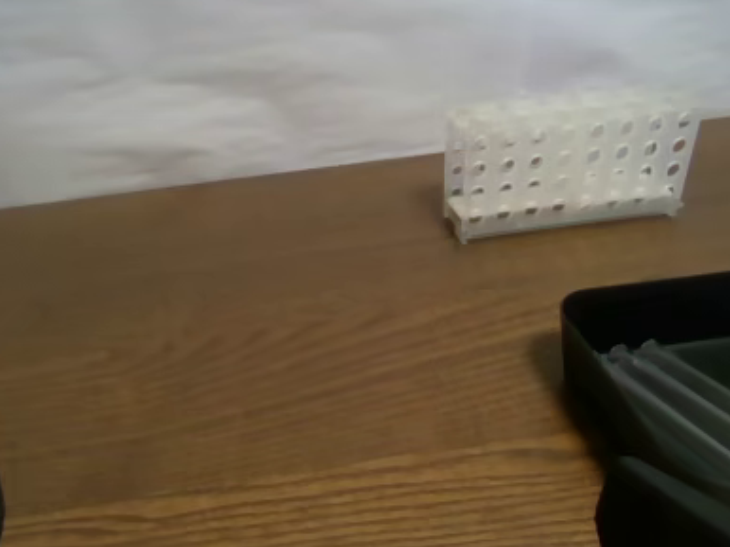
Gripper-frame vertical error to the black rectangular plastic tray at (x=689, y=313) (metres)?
0.101 down
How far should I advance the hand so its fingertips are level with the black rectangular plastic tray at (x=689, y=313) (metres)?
0.232
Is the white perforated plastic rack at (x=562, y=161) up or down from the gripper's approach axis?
down
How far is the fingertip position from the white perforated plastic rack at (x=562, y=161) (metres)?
0.422
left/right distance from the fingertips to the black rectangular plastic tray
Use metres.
0.216 to the right
